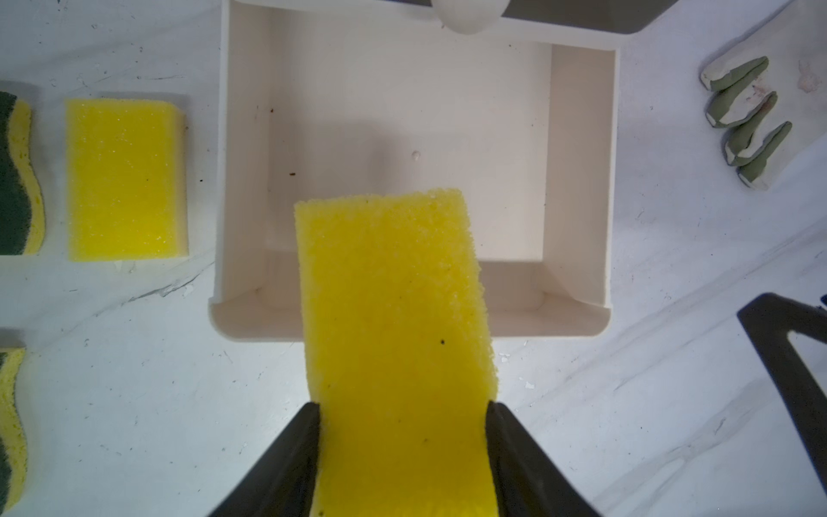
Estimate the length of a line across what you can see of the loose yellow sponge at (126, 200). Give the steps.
Actual span ≈ 11.4 cm
Edge pixels: (125, 99), (128, 260)
Span in pixels = sqrt((128 - 125)^2 + (260 - 99)^2) = 161 px
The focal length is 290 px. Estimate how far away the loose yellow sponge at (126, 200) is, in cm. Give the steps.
Depth = focal length * actual span / span in pixels = 290 * 11.4 / 161 = 20.5 cm
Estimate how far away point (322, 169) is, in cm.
18.3
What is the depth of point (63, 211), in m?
0.229
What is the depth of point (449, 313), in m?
0.100
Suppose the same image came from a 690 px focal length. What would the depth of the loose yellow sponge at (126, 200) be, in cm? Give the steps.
Depth = focal length * actual span / span in pixels = 690 * 11.4 / 161 = 48.9 cm
